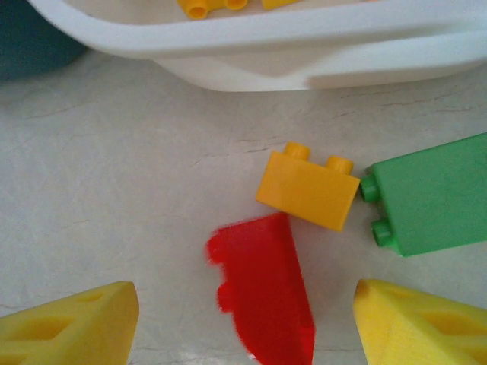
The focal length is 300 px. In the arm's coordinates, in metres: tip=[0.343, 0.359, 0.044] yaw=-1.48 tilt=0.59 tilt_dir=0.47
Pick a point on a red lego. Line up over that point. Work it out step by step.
Red lego: pixel (262, 289)
Going straight down, the gripper lands at: (248, 291)
Gap right in the picture ≈ 0.005 m
Gap up in the picture ≈ 0.001 m
Picture right, in the arm's axes = (cos(yaw), sin(yaw)) = (cos(-1.48), sin(-1.48)) = (0.091, -0.996)
Picture up, in the arm's axes = (-sin(yaw), cos(yaw)) = (0.996, 0.091)
Move = gap right × picture right + gap up × picture up = 0.005 × (0.091, -0.996) + 0.001 × (0.996, 0.091) = (0.001, -0.005) m
Target = tip + move = (0.343, 0.359) + (0.001, -0.005) = (0.344, 0.354) m
Distance to move = √(0.001² + (-0.005)²) = 0.005 m
Lined up already (within 0.02 m)? 0.005 < 0.02, so yes
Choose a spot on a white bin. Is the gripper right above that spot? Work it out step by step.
White bin: pixel (304, 46)
Going straight down, the gripper lands at: (248, 291)
Gap right in the picture ≈ 0.021 m
Gap up in the picture ≈ 0.058 m
Picture right, in the arm's axes = (cos(yaw), sin(yaw)) = (cos(-1.48), sin(-1.48)) = (0.091, -0.996)
Picture up, in the arm's axes = (-sin(yaw), cos(yaw)) = (0.996, 0.091)
Move = gap right × picture right + gap up × picture up = 0.021 × (0.091, -0.996) + 0.058 × (0.996, 0.091) = (0.060, -0.016) m
Target = tip + move = (0.343, 0.359) + (0.060, -0.016) = (0.403, 0.343) m
Distance to move = √(0.060² + (-0.016)²) = 0.062 m
Lined up (within 0.02 m)? 0.062 ≥ 0.02, so no
